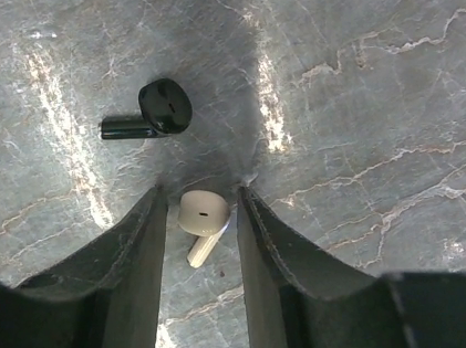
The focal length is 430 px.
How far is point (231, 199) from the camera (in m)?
0.15
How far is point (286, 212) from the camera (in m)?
0.16
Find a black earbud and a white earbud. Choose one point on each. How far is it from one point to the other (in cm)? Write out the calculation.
Black earbud: pixel (166, 107), depth ≈ 13.0 cm
White earbud: pixel (205, 212), depth ≈ 14.8 cm
Difference across the image ≈ 3.6 cm
Depth difference = 14.8 − 13.0 = 1.8 cm
Total distance = √(difference across the image² + depth difference²) = √(3.6² + 1.8²) = 4.0 cm
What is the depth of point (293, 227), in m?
0.16
